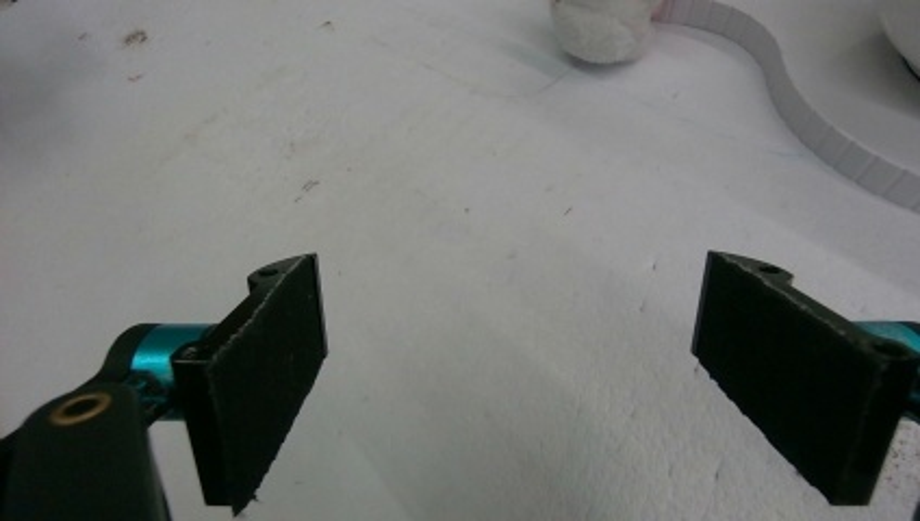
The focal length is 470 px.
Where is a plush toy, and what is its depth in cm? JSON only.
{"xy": [602, 27], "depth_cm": 22.1}
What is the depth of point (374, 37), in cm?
29.2
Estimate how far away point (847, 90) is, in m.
0.201
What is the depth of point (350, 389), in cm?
17.0
